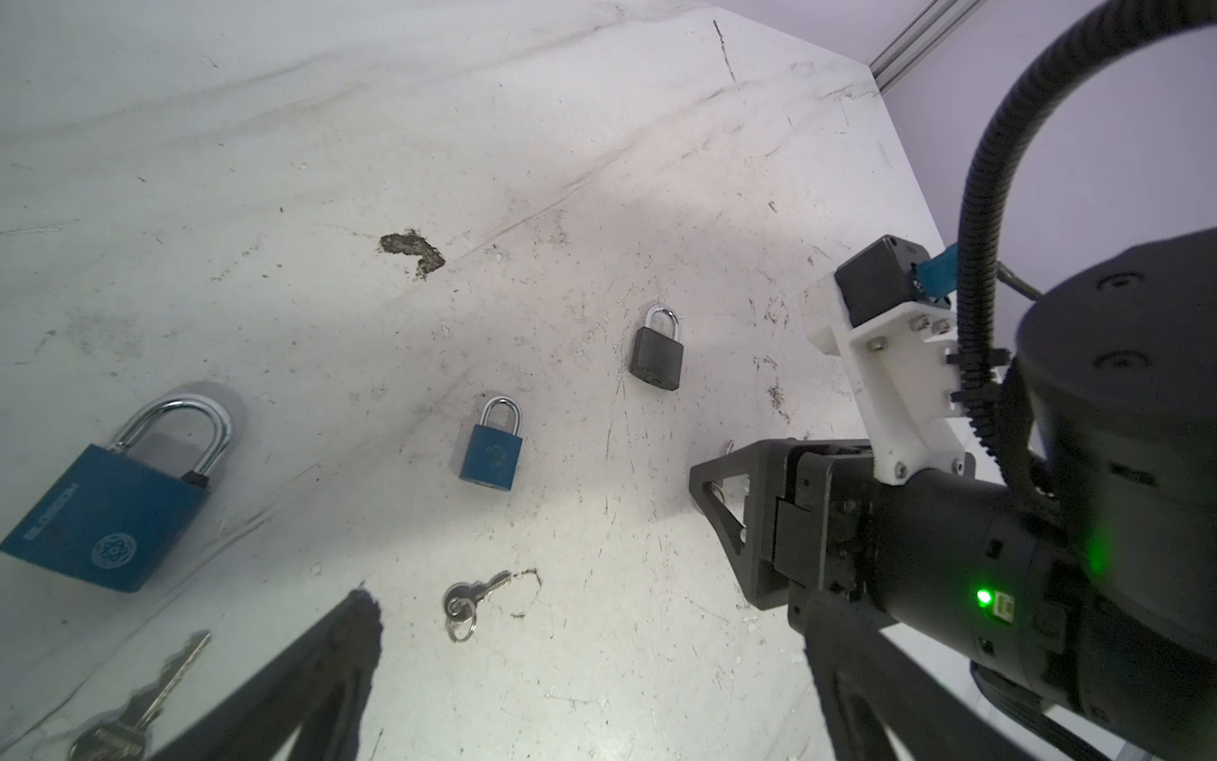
Flicking between left and right images of a stereo camera here, which would appear to jump more: the black padlock seen at [656, 357] or the silver shackle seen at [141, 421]?
The silver shackle.
Would the right arm have the shorter reach to the silver shackle, if arms stood at the photo's left and right edges?
No.
Would nudging the camera rightward bring the silver shackle closer to the middle of the view?
No.
If the arm carries something sideways from the large blue padlock seen at [116, 511] to the black padlock seen at [656, 357], which direction does it move across the picture, left or right?
Right.
If I tell someone to run a cable straight from the camera to one object, which needs more cable, the black padlock seen at [656, 357] or the silver shackle?
The black padlock.
If the camera image is displayed rotated a half-turn, which side, right or left, would the black padlock seen at [656, 357] be on relative to the large blue padlock seen at [116, 511]?
Left.
